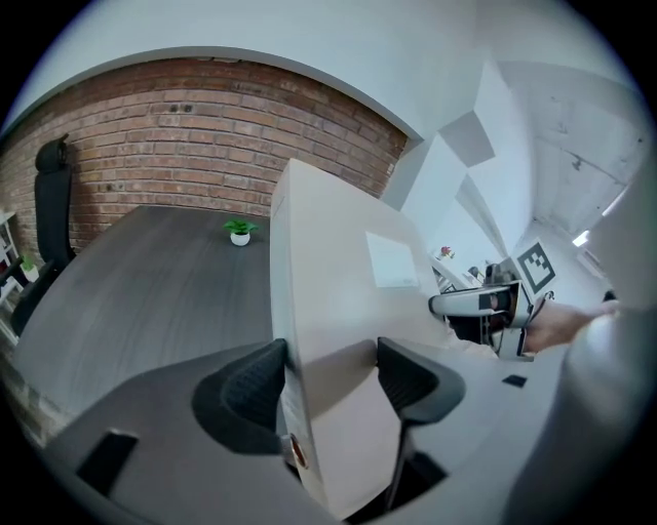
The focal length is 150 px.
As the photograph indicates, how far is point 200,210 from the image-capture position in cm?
57.3

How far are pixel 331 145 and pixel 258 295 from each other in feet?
2.36

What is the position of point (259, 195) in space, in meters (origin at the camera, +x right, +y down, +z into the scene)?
(-0.336, -0.321, 0.664)

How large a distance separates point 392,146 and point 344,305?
3.184ft

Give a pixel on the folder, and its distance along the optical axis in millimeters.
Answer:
[339, 307], 93 millimeters

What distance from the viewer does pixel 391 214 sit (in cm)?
15.1

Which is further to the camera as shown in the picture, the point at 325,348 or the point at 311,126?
the point at 311,126

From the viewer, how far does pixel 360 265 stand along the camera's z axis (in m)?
0.11

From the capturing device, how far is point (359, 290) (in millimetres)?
103

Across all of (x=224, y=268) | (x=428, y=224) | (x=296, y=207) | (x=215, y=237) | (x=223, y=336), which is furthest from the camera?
(x=428, y=224)

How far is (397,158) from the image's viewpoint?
2.482 ft

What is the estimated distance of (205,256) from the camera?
1.236 feet

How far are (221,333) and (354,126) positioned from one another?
92.5 centimetres

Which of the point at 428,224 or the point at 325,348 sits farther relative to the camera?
the point at 428,224

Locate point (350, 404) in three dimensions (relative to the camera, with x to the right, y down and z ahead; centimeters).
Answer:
(1.3, 8.6, 7.4)

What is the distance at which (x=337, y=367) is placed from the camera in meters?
0.08

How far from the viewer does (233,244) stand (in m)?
0.47

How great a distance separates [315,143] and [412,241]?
0.71m
